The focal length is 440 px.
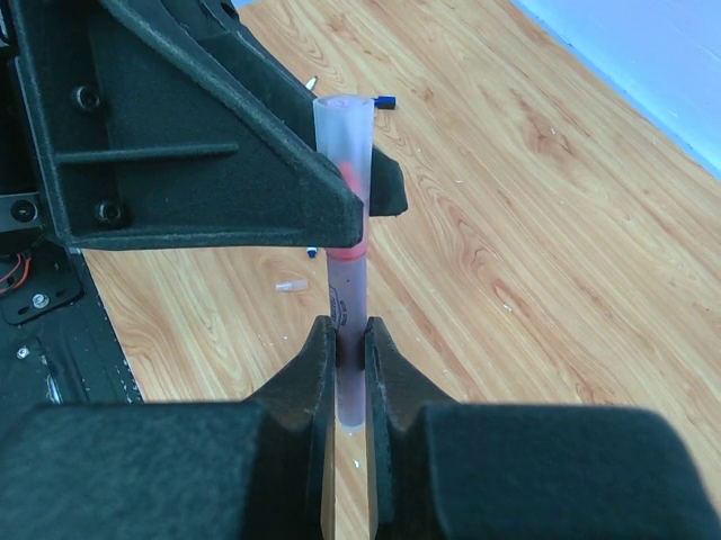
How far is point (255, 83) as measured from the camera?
0.404 ft

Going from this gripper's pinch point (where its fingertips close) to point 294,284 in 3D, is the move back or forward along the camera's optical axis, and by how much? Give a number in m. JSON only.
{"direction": "forward", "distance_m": 0.307}

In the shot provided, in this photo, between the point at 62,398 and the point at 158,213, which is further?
the point at 62,398

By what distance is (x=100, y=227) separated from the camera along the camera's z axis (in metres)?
0.12

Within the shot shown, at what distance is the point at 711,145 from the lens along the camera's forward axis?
1.856ft

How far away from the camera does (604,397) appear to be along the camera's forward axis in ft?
1.39

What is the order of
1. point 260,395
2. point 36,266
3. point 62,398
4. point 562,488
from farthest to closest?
point 36,266 → point 62,398 → point 260,395 → point 562,488

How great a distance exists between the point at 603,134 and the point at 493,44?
0.687 feet

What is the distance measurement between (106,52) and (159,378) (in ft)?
1.16

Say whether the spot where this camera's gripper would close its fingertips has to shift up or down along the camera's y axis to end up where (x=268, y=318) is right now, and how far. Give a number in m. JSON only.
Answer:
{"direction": "down", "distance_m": 0.032}

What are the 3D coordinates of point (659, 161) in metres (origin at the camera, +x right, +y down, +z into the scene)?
(0.392, -0.137, 0.562)

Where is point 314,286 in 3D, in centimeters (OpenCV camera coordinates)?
(-4.4, 2.0, 45.7)

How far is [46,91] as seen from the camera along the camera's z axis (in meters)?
0.11

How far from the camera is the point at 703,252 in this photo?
0.50 metres

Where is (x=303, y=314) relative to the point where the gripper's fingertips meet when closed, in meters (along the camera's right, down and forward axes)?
(-0.048, 0.028, 0.294)

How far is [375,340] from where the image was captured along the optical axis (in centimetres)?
11.8

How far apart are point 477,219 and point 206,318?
1.033ft

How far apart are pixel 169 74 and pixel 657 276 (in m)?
0.54

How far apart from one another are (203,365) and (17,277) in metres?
0.21

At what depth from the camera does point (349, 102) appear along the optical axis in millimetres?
96

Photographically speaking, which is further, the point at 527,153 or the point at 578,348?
the point at 527,153

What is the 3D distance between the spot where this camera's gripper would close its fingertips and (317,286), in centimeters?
31.0

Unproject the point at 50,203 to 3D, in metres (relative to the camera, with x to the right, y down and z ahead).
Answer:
(-0.083, -0.017, 0.117)

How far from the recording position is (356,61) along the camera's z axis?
611 mm

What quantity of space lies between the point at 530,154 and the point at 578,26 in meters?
0.26

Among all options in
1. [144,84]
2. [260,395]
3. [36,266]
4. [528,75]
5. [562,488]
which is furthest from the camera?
[528,75]
